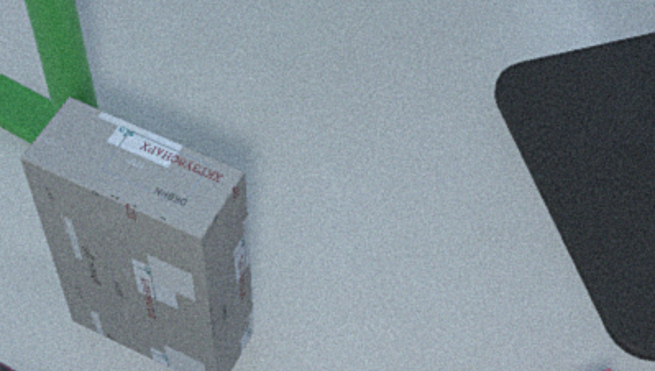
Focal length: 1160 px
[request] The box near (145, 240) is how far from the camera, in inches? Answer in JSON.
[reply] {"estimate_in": 21.1}
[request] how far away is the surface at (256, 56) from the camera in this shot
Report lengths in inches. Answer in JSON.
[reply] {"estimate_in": 30.5}
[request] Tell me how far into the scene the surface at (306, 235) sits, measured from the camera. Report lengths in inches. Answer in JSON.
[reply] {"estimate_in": 27.5}
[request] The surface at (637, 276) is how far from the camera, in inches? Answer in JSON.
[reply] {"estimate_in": 26.7}
